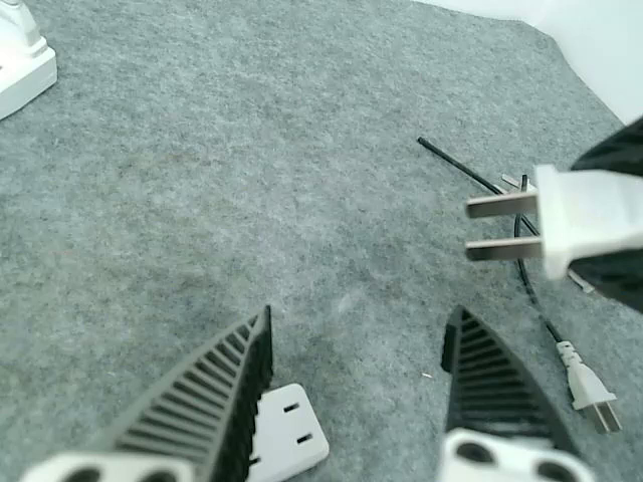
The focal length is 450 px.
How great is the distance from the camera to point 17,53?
21.4cm

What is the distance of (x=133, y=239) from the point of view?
20.8 cm

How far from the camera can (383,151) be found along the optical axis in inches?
13.14

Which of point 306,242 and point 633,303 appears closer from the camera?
point 633,303

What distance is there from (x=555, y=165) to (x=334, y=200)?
0.908ft

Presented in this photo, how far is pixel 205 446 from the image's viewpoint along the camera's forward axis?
0.076 metres

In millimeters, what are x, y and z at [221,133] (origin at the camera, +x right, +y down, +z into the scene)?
(-59, -67, 275)

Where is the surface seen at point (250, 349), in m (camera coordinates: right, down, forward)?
(-0.015, 0.023, 0.099)

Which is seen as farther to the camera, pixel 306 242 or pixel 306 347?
pixel 306 242

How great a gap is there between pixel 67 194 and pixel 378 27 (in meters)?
0.363

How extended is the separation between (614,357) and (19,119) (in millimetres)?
374

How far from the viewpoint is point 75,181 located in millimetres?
214

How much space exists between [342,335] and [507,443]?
0.493ft

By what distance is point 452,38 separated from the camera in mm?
524

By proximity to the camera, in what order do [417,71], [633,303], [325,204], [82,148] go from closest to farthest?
[633,303] → [82,148] → [325,204] → [417,71]

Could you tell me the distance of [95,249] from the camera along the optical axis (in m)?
0.198

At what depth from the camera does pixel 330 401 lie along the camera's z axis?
20.0 cm

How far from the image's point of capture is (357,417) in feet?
0.658

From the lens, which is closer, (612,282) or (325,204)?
(612,282)

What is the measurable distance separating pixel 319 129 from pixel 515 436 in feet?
0.879

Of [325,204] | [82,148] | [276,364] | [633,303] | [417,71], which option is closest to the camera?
[633,303]

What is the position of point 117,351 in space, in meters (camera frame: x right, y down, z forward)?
(-0.079, 0.042, 0.177)

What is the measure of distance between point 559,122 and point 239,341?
0.520 metres
